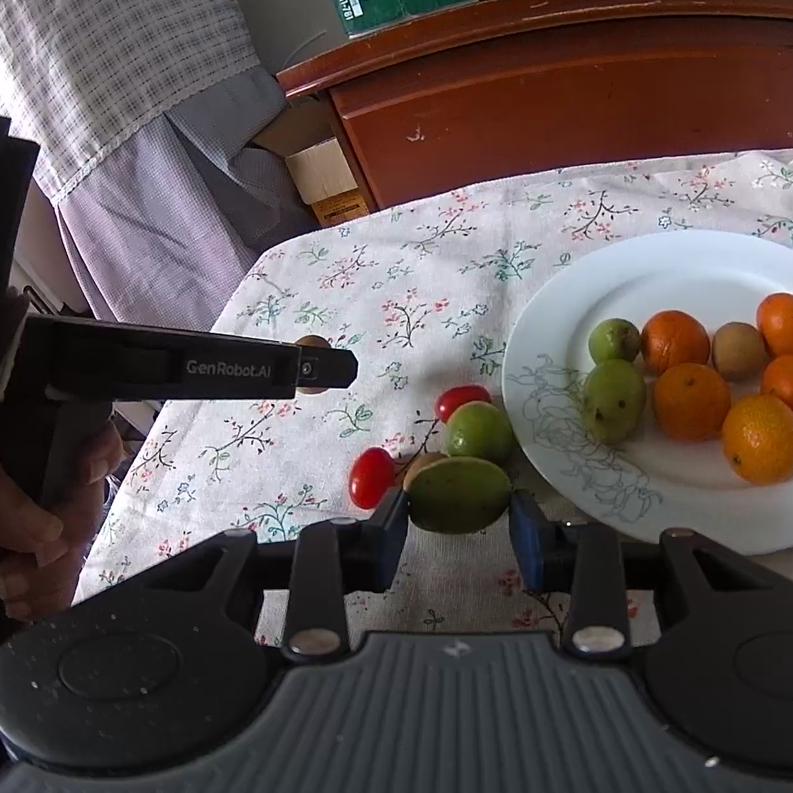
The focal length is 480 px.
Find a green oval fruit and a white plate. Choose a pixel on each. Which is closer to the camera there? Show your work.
Green oval fruit: pixel (478, 429), depth ≈ 20.4 cm
White plate: pixel (650, 484), depth ≈ 17.6 cm
Depths: 17.6 < 20.4
Answer: white plate
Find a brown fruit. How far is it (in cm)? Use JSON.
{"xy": [740, 356], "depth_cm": 18.7}
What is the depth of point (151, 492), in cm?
27.3
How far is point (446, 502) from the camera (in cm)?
14.1
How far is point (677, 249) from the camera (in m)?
0.264
